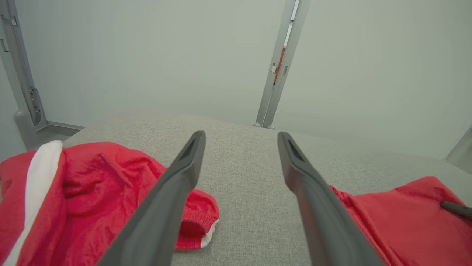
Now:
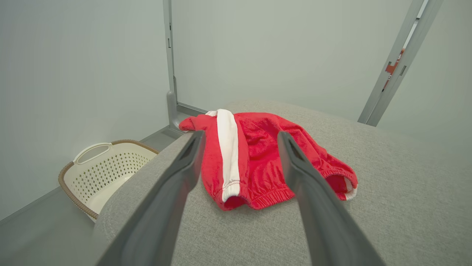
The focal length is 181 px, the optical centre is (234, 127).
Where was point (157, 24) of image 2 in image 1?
out of view
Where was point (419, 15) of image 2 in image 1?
[292, 17]
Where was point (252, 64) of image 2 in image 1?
[141, 68]
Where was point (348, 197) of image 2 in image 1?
[203, 243]
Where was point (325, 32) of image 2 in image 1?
[212, 33]
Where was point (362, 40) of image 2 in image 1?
[247, 42]
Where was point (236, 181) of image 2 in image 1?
out of view
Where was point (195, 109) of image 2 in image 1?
[75, 128]
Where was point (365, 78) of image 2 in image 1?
[255, 79]
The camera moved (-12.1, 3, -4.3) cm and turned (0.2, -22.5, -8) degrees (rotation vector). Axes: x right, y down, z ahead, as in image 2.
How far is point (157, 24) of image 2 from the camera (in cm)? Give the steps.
In image 1: out of view, so can't triangulate
Depth ≈ 64.0 cm
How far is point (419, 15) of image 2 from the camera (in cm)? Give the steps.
In image 1: (292, 17)
Lens distortion: too large to triangulate
Depth ≈ 53.6 cm
